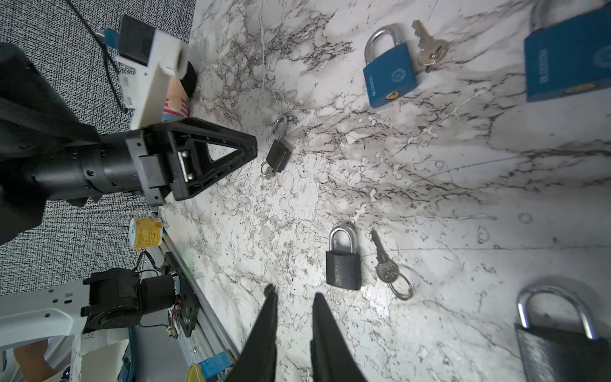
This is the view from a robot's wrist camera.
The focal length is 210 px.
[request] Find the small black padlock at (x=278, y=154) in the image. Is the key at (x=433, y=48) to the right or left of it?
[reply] Right
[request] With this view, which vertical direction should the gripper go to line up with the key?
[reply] Up
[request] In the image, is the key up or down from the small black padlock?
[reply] Up
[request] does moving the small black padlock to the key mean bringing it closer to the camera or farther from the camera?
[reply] Closer
